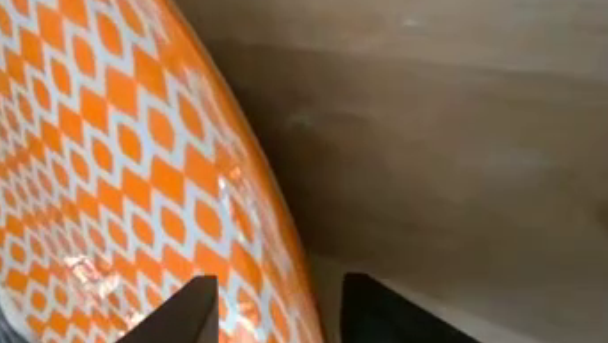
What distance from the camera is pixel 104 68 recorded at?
0.401ft

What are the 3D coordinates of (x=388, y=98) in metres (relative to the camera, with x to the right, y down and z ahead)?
(0.012, -0.011, 0.090)

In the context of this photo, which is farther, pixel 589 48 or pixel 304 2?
pixel 304 2

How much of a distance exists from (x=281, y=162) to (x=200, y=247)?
0.098ft

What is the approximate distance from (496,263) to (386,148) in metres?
0.024

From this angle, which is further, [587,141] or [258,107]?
[258,107]

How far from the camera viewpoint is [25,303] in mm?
182

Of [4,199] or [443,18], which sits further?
[4,199]

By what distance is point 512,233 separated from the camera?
0.087 m

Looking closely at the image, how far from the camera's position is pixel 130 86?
11.9cm

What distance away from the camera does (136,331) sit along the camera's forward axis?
7.5cm

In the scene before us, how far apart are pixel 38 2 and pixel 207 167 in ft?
0.182

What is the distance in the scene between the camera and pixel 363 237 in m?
0.107

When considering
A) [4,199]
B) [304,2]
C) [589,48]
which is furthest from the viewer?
[4,199]

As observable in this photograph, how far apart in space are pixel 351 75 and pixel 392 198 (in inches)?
0.84

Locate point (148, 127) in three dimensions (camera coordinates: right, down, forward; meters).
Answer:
(-0.033, -0.009, 0.121)

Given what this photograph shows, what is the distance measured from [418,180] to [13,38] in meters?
0.105

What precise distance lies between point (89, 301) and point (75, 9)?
8.5 cm

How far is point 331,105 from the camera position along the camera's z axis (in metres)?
0.098

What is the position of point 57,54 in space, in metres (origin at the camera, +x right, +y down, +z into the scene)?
(-0.057, -0.027, 0.129)

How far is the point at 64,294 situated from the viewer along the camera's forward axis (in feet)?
0.554

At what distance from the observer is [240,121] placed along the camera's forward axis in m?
0.095

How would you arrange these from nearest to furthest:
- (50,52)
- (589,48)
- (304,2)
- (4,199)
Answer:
1. (589,48)
2. (304,2)
3. (50,52)
4. (4,199)
